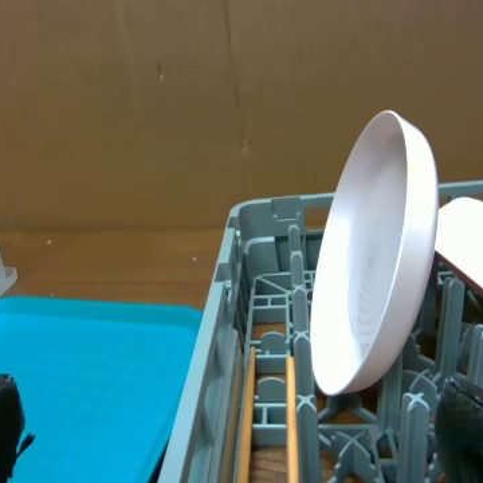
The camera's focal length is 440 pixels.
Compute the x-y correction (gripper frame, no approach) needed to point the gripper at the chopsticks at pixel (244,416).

Shift 0.011 meters to the right and 0.164 meters down.

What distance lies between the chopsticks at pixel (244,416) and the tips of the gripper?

0.222 meters in a straight line.

